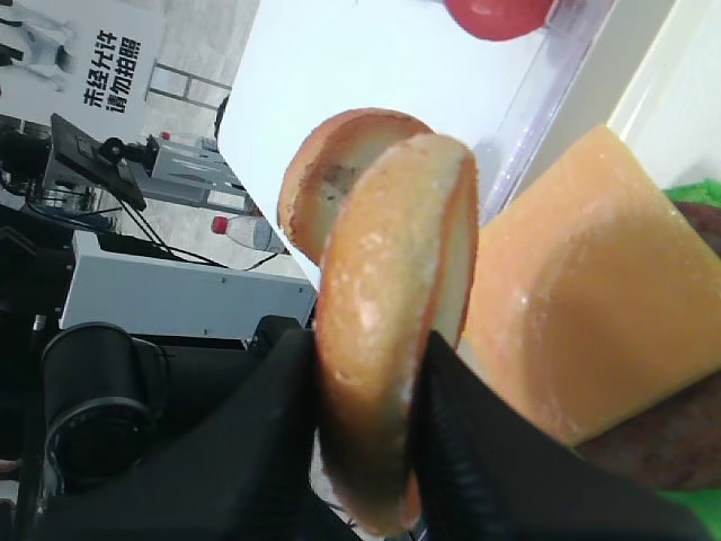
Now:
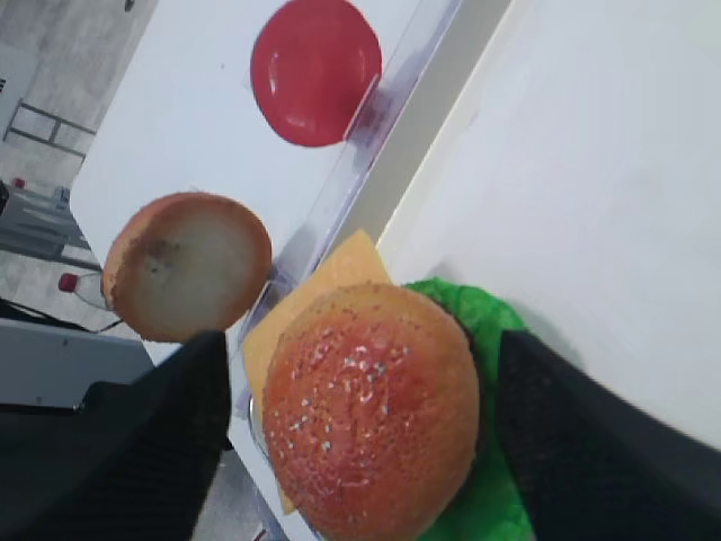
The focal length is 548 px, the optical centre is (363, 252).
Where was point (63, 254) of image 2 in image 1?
[209, 199]
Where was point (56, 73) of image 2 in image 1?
[183, 31]
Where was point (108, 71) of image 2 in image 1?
[229, 22]
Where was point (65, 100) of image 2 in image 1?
[193, 56]
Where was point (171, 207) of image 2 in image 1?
[345, 126]
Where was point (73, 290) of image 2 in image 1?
[225, 232]
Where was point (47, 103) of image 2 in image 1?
[177, 61]
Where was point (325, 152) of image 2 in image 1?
[506, 49]
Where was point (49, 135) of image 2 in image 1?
[182, 92]
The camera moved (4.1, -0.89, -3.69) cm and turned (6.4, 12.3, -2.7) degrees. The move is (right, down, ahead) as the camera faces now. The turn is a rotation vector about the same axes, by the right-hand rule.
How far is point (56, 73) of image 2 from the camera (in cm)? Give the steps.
Same point in image 1: (183, 31)
Lens distortion: small
Without the rotation = (183, 31) rotated by (-6.4, -12.3, 2.7) degrees = (62, 71)
Parallax in x = 62 - 56 = 6 px, too small to triangulate
Depth by eye ≈ 395.9 cm
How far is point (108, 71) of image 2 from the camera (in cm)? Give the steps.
Same point in image 1: (229, 22)
Lens distortion: small
Without the rotation = (229, 22) rotated by (-6.4, -12.3, 2.7) degrees = (114, 68)
Parallax in x = 114 - 108 = 6 px, too small to triangulate
Depth by eye ≈ 333.0 cm
